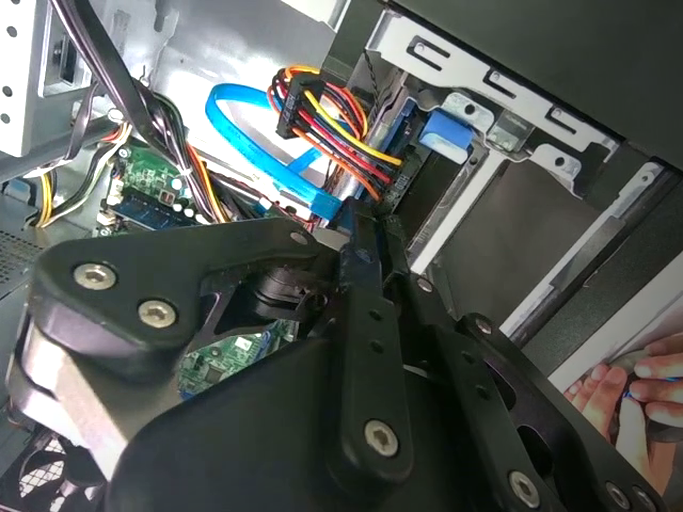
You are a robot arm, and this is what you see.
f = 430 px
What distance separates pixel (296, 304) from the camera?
11.3 cm
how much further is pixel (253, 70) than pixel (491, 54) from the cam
16.8 cm
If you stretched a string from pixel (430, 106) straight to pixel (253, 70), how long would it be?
18.6 cm
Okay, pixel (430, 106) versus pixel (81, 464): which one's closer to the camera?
pixel (430, 106)
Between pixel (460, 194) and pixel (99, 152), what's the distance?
26.2 cm
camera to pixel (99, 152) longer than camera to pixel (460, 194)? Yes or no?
yes
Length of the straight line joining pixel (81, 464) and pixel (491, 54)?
38.8 cm
